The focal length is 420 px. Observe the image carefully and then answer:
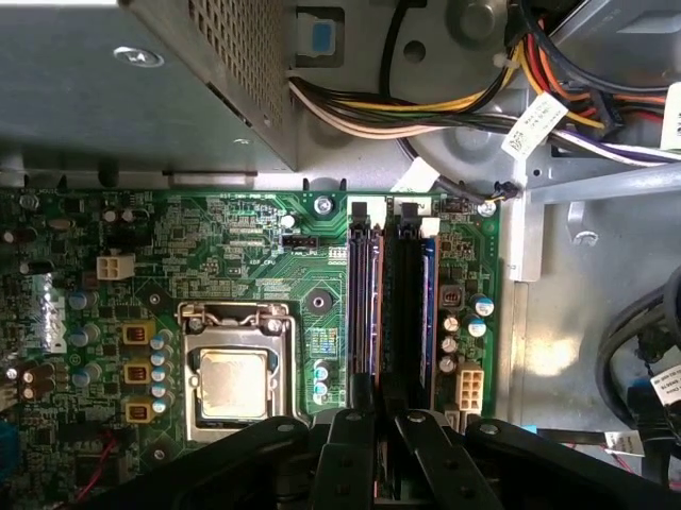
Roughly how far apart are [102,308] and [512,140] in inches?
7.52

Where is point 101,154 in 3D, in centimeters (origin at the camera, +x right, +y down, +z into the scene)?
(-8.5, -3.7, 14.8)

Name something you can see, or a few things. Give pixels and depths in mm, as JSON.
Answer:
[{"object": "motherboard", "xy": [246, 244], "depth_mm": 189}]

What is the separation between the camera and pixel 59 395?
19.6cm

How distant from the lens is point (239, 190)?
18.9 centimetres

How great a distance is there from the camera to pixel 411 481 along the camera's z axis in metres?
0.097

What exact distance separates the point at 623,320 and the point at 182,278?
209 millimetres

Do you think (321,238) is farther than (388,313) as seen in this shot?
Yes

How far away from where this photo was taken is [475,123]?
18.0cm

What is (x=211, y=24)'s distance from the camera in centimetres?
7.2

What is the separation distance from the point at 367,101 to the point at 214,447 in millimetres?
146

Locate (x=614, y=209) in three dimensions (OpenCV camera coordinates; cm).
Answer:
(13.3, -2.4, 20.2)

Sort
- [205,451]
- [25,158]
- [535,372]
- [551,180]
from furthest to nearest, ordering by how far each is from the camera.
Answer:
[535,372] → [551,180] → [25,158] → [205,451]

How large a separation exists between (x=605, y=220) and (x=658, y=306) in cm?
4.6

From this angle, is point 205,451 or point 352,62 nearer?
point 205,451

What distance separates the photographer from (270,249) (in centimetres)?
18.9

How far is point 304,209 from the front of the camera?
0.616 feet

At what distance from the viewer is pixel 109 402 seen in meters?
0.196
